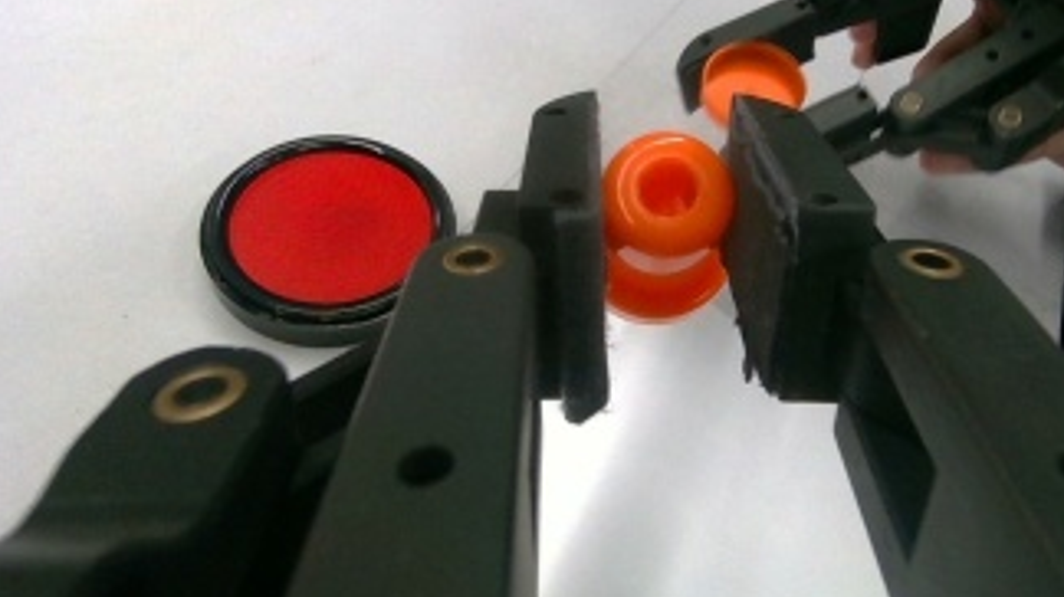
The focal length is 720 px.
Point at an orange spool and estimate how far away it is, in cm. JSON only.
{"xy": [668, 185], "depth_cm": 10.6}
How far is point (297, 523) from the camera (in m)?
0.062
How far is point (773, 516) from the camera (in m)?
0.195
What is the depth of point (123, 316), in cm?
18.5
